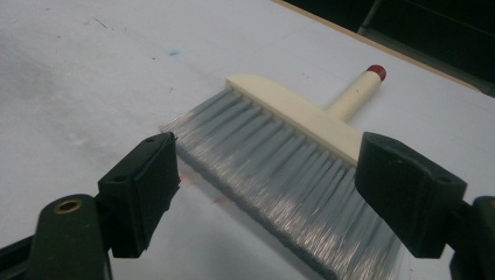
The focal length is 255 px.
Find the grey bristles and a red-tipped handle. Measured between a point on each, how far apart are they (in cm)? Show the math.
Grey bristles: at (280, 180), depth: about 15.2 cm
Red-tipped handle: at (357, 89), depth: about 25.1 cm
Difference across the image: about 11.7 cm
Depth difference = 25.1 - 15.2 = 9.9 cm
Distance = sqrt(difference across the image^2 + depth difference^2) = sqrt(11.7^2 + 9.9^2) = 15.3 cm
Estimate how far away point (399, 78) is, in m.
0.325
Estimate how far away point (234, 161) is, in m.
0.156
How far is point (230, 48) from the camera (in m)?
0.282
